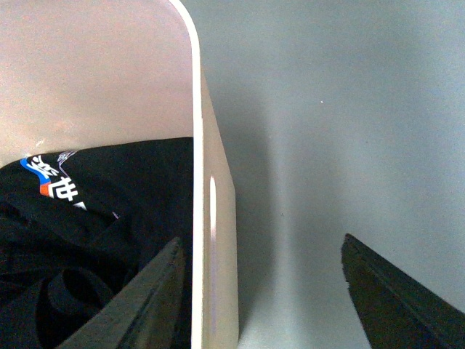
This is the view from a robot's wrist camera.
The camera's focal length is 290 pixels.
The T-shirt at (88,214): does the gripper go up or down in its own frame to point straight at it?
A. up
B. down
B. down
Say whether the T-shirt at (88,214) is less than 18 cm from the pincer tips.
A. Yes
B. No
B. No
